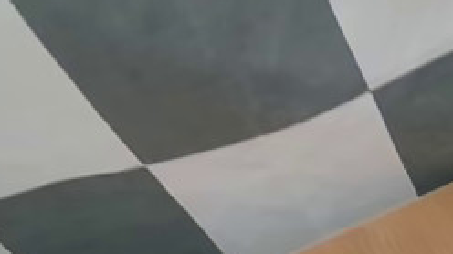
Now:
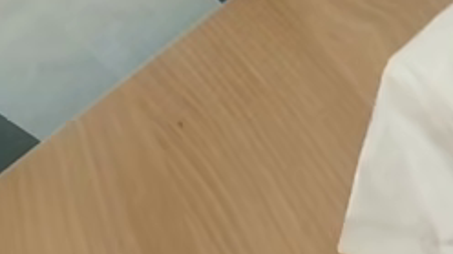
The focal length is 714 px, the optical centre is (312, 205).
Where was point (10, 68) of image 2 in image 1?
[235, 208]
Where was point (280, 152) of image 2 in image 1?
out of view
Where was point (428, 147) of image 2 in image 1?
out of view
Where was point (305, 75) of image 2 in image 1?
out of view
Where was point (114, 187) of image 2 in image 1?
out of view
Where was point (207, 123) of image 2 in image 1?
out of view
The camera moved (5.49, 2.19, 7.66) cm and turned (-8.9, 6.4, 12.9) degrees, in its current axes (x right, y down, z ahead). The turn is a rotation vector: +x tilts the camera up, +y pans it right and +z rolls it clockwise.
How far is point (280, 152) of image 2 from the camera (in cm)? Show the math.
Same point in image 1: out of view, so can't triangulate
Depth ≈ 30.0 cm
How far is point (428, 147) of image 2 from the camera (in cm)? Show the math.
Same point in image 1: out of view, so can't triangulate
Depth ≈ 20.7 cm
